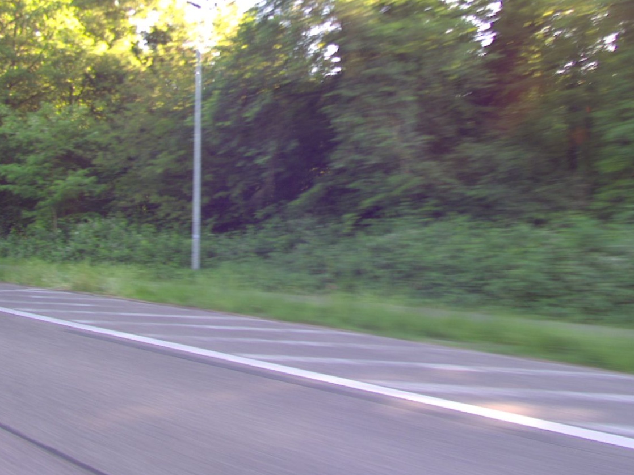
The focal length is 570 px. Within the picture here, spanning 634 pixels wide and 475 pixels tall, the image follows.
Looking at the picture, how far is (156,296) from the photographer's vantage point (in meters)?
12.5

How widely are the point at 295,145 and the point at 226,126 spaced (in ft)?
13.3

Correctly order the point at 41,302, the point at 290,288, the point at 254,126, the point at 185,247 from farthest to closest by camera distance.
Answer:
the point at 254,126 → the point at 185,247 → the point at 290,288 → the point at 41,302

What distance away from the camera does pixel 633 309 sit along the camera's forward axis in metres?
10.8

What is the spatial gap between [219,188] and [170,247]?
17.1 feet

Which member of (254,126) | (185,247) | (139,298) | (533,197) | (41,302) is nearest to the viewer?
(41,302)

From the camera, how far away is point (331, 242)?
17.0 m

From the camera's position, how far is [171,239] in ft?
65.7

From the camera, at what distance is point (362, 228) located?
19228 millimetres

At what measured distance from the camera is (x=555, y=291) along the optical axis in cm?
1180

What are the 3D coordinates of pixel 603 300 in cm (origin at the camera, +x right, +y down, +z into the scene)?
(522, 112, 1109)

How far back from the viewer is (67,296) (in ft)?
43.3

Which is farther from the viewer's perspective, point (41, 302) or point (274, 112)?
point (274, 112)

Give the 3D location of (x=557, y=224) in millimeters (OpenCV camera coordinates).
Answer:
(6603, -357, 16515)

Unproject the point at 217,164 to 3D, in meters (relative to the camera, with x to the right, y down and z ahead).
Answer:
(-3.81, -2.71, 21.31)

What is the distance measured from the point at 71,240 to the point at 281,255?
1026cm

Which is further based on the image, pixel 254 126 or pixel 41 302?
pixel 254 126

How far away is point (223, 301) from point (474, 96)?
19206mm

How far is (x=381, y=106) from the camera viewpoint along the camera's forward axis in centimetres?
1804

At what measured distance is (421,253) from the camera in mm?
13612

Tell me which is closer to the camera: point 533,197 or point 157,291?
point 157,291

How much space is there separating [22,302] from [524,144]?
15.9 m

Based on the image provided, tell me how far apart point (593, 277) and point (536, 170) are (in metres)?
7.41
